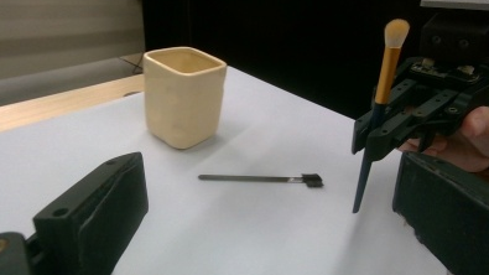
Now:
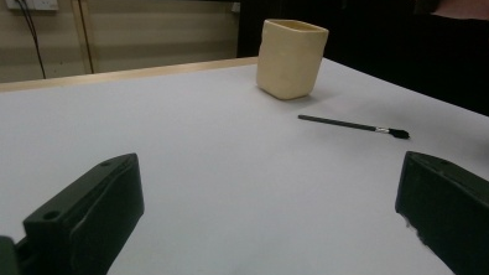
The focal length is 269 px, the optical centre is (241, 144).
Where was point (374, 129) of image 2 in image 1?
[286, 180]
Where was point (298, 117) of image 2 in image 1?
[199, 177]
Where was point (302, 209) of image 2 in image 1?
out of view
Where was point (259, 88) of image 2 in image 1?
[151, 134]
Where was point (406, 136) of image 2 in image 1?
[320, 184]
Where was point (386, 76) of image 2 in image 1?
[300, 75]
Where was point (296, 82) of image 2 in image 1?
[194, 129]
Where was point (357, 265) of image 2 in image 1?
out of view
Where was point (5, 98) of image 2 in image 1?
out of view
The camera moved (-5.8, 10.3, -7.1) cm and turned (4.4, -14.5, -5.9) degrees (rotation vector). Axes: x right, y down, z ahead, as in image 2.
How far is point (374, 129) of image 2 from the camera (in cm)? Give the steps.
In image 1: (286, 180)
Lens distortion: small
With the camera's turn undone = (286, 180) rotated by (-4.4, 14.5, 5.9) degrees = (356, 214)
Disparity in y = 214 − 129 = 85 px
Pixels from centre = 214 − 144 = 70 px
Depth = (focal length × move down − pixels from centre × move ahead) ÷ disparity = (269 × 10.3 − 70 × (-7.1)) ÷ 85 = (2770.7 − (-497)) ÷ 85 = 3267.7 ÷ 85 = 38.4 cm
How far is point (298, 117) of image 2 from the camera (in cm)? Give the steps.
In image 1: (199, 177)
Lens distortion: small
With the camera's turn undone = (199, 177) rotated by (-4.4, 14.5, 5.9) degrees = (263, 197)
Disparity in y = 197 − 117 = 80 px
Pixels from centre = 197 − 144 = 53 px
Depth = (focal length × move down − pixels from centre × move ahead) ÷ disparity = (269 × 10.3 − 53 × (-7.1)) ÷ 80 = (2770.7 − (-376.3)) ÷ 80 = 3147 ÷ 80 = 39.3 cm
